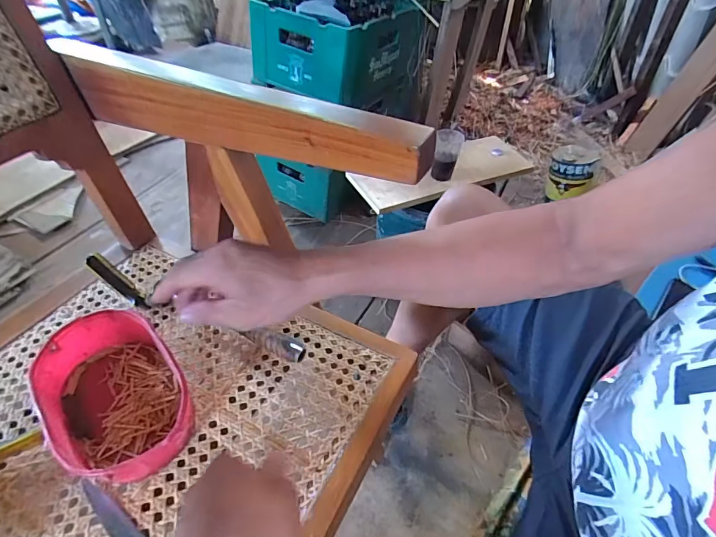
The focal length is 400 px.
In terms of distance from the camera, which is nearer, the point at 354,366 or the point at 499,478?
the point at 354,366

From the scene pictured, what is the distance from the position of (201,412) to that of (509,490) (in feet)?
1.205

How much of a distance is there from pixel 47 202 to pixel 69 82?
110.6cm

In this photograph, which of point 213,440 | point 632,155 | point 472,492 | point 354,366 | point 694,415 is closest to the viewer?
point 694,415

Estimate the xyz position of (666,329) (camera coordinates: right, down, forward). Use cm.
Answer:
(23.6, 4.7, 31.6)

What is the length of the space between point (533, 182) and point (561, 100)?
1051 mm

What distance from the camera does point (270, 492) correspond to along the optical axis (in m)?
0.288

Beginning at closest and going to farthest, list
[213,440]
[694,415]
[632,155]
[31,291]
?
1. [694,415]
2. [213,440]
3. [31,291]
4. [632,155]

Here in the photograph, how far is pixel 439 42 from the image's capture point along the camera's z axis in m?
1.066

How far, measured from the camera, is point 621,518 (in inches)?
11.61

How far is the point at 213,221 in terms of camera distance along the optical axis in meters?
0.512

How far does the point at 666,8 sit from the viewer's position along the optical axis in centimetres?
170.9

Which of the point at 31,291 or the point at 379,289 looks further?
the point at 31,291

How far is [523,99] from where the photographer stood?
240.1cm

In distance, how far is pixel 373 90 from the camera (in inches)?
47.76

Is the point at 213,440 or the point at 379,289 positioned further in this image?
the point at 213,440

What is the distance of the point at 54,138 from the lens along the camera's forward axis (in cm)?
47.8

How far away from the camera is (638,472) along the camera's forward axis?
0.935 feet

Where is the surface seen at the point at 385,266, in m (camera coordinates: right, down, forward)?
(0.023, -0.001, 0.349)

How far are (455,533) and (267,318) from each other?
26.79 inches

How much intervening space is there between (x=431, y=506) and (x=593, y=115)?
86.66 inches

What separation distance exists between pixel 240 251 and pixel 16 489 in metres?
0.318

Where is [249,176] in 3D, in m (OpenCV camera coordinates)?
(-0.128, -0.108, 0.468)
